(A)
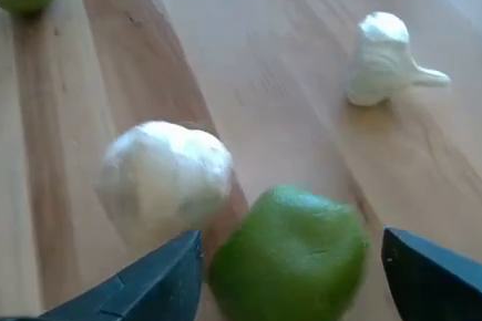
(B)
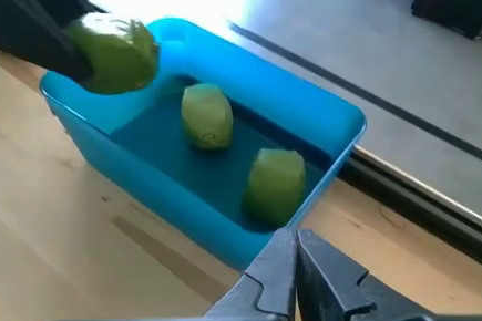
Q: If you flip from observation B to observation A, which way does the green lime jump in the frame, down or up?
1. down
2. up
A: 1
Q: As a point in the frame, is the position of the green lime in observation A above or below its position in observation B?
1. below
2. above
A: 1
